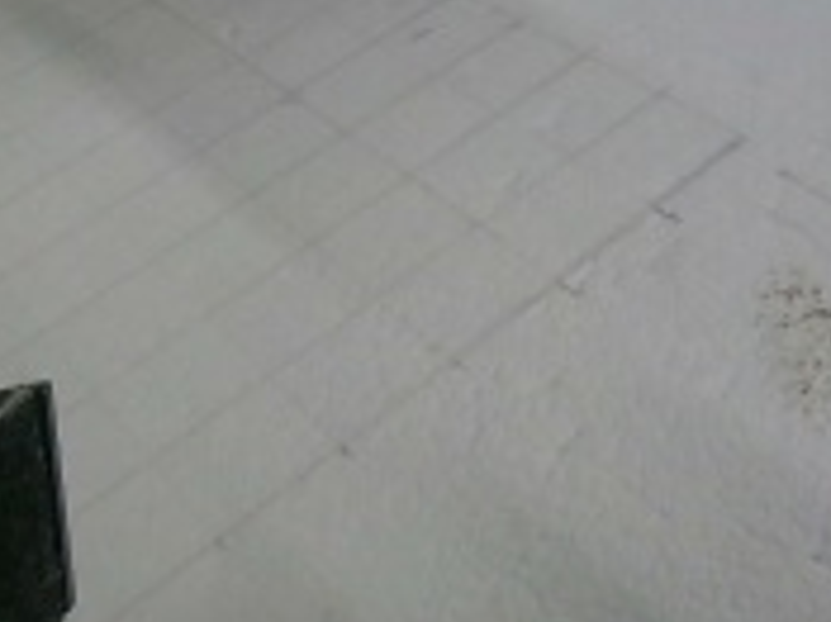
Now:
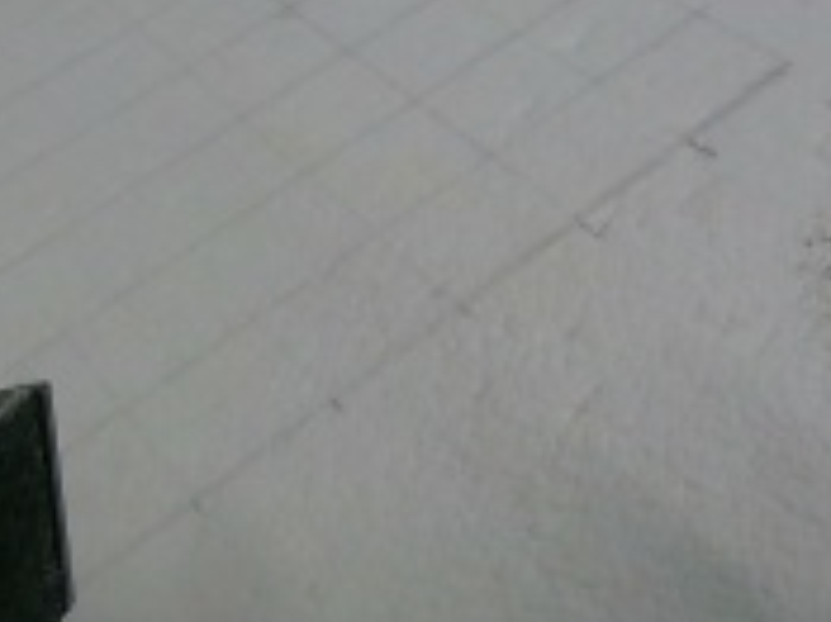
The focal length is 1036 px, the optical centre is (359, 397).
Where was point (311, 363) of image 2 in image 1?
[320, 413]
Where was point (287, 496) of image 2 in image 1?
[302, 533]
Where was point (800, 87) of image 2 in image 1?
[754, 158]
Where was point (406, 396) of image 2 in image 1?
[407, 441]
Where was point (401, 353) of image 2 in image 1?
[401, 403]
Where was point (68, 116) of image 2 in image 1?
[92, 196]
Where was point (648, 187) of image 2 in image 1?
[620, 250]
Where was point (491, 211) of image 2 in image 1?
[479, 274]
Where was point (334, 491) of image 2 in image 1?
[345, 527]
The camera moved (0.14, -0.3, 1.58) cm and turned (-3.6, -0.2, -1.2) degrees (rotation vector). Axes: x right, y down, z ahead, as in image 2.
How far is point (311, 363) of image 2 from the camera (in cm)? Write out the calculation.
Same point in image 1: (320, 413)
Lens distortion: small
Corrected for the turn = (320, 413) rotated by (3.6, 0.2, 1.2) degrees = (324, 347)
Disparity in y = 347 - 363 = -16 px
Pixels from centre = 347 - 397 = -50 px
Depth = (focal length * move down - pixels from centre * move ahead) / disparity = (1036 * (-0.3) - (-50) * 1.58) / (-16) = (-310.8 - (-79)) / (-16) = -231.8 / (-16) = 14.5 cm
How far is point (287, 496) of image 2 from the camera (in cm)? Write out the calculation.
Same point in image 1: (302, 533)
Lens distortion: small
Corrected for the turn = (302, 533) rotated by (3.6, 0.2, 1.2) degrees = (304, 466)
Disparity in y = 466 - 496 = -30 px
Pixels from centre = 466 - 397 = 69 px
Depth = (focal length * move down - pixels from centre * move ahead) / disparity = (1036 * (-0.3) - 69 * 1.58) / (-30) = (-310.8 - 109.02) / (-30) = -419.82 / (-30) = 14.0 cm
